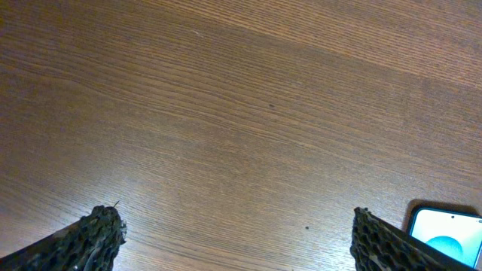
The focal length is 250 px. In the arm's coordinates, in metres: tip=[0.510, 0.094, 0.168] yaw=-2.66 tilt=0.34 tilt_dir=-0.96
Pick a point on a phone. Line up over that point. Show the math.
Phone: at (447, 229)
Spot straight below the gripper: (247, 147)
Gap right in the picture: about 0.222 m
Gap up in the picture: about -0.087 m
Picture right, in the arm's axes = (cos(yaw), sin(yaw)) = (cos(-2.66), sin(-2.66)) = (-0.886, -0.463)
Picture up, in the arm's axes = (-sin(yaw), cos(yaw)) = (0.463, -0.886)
Move = gap right * picture right + gap up * picture up = 0.222 * (-0.886, -0.463) + (-0.087) * (0.463, -0.886) = (-0.237, -0.026) m
Goal = tip + move = (0.510, 0.094) + (-0.237, -0.026) = (0.273, 0.068) m
Distance to move = sqrt((-0.237)^2 + (-0.026)^2) = 0.238 m
Lined up to begin with (within 0.02 m)? 0.238 >= 0.02, so no
